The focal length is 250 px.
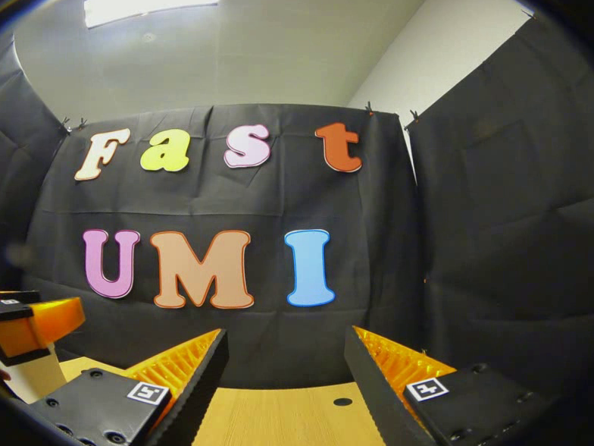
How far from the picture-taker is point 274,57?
180.9cm

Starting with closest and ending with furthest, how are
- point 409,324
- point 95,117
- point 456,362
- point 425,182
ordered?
point 456,362 < point 409,324 < point 425,182 < point 95,117

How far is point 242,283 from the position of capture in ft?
2.550

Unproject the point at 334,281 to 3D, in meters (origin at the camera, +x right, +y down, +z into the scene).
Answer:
(0.128, 0.219, 0.806)

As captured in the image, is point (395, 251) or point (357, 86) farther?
point (357, 86)

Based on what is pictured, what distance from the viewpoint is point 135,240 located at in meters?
0.784

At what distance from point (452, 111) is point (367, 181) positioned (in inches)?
21.06

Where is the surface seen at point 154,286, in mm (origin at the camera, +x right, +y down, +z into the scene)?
(-493, 243, 738)

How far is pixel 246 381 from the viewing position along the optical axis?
26.18 inches

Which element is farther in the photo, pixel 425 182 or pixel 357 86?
pixel 357 86

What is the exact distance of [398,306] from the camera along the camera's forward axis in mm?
798

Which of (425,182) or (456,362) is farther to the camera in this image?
(425,182)

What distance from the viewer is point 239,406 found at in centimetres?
53.3

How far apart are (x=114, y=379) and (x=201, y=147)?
1092 mm

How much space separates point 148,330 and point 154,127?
1059 millimetres

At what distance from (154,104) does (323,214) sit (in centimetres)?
262.0

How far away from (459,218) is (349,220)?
1.346 ft

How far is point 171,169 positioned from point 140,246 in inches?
15.32

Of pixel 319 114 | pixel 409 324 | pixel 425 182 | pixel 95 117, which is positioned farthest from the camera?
pixel 95 117

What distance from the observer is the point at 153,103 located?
2185 millimetres

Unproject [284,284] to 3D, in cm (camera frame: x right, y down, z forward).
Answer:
(-3.9, 22.3, 79.0)

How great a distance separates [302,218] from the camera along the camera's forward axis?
2.888 ft

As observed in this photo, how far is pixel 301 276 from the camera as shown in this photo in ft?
2.630
